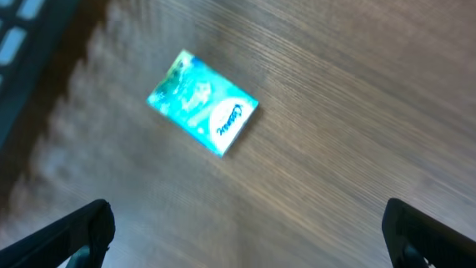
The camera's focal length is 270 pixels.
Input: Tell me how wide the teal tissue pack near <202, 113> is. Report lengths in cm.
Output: roughly 5.0 centimetres
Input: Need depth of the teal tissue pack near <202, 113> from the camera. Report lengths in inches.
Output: roughly 8.2 inches
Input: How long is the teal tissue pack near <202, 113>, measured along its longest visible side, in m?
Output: roughly 0.072 metres
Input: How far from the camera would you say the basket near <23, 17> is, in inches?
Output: roughly 7.4 inches
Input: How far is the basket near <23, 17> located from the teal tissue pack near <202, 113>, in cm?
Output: roughly 14.1 centimetres
